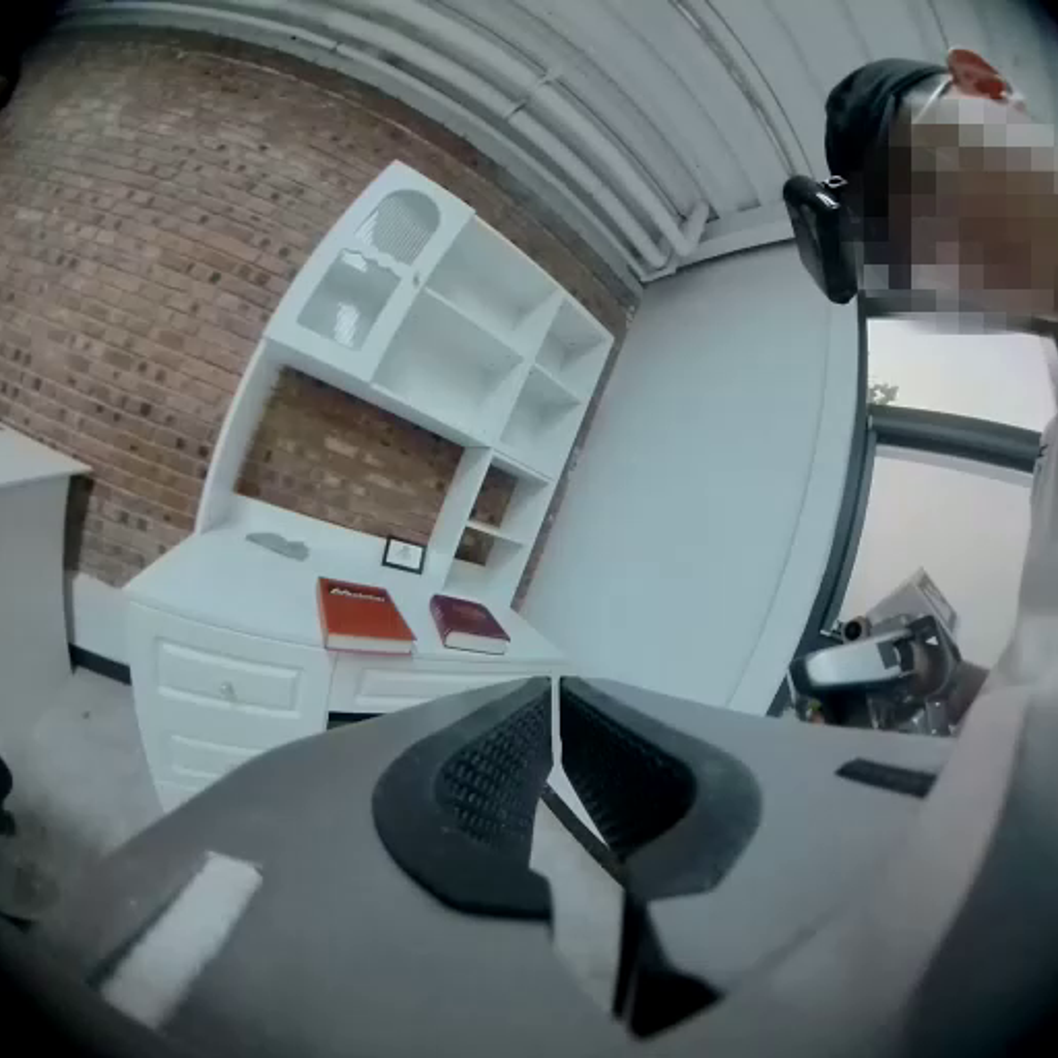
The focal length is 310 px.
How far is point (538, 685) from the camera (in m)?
0.104
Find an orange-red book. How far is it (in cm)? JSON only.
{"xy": [362, 614], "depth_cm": 56.0}
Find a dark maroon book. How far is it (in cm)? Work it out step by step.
Position in the image: (472, 623)
Opposite edges: (433, 619), (505, 631)
Apparent span = sqrt((505 - 433)**2 + (631 - 619)**2) = 73 px
Actual span ~ 17.7 cm
Depth = focal length * actual span / apparent span = 310 * 17.7 / 73 = 75.2 cm
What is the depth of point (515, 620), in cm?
103.0
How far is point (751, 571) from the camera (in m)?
0.882
